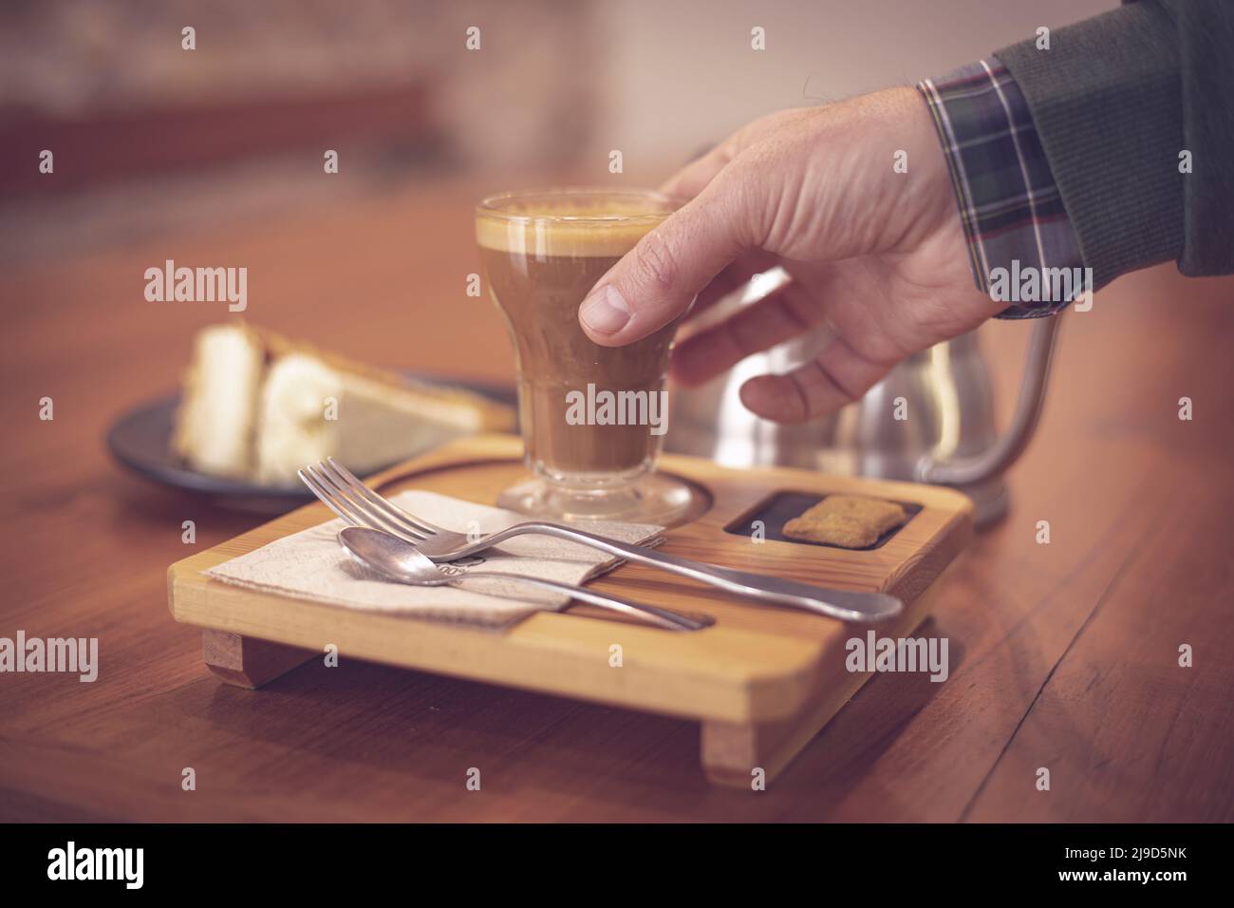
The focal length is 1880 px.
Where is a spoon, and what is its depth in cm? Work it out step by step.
Location: (435, 575)
Edge pixels: (338, 541), (712, 623)
Size in the image = √((712 − 338)² + (623 − 541)²) = 383 px
Actual size ≈ 10.6 cm
Distance from the camera = focal length × actual size ÷ size in the image = 1880 × 10.6 ÷ 383 = 52.0 cm
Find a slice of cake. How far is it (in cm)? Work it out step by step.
Location: (311, 410)
Edge pixels: (183, 403), (514, 420)
Size in the image = √((514 − 183)² + (420 − 403)²) = 331 px
Actual size ≈ 12.6 cm
Distance from the camera = focal length × actual size ÷ size in the image = 1880 × 12.6 ÷ 331 = 71.6 cm
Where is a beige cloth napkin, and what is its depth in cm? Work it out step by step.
Location: (467, 605)
Edge pixels: (204, 572), (659, 531)
Size in the image = √((659 − 204)² + (572 − 531)²) = 457 px
Actual size ≈ 12.7 cm
Distance from the camera = focal length × actual size ÷ size in the image = 1880 × 12.7 ÷ 457 = 52.2 cm
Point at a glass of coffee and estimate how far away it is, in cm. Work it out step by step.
Location: (568, 367)
Edge pixels: (548, 189), (609, 518)
Size in the image = √((609 − 548)² + (518 − 189)²) = 335 px
Actual size ≈ 10.5 cm
Distance from the camera = focal length × actual size ÷ size in the image = 1880 × 10.5 ÷ 335 = 58.9 cm
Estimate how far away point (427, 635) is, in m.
0.491
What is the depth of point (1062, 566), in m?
0.636
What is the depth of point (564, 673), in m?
0.481
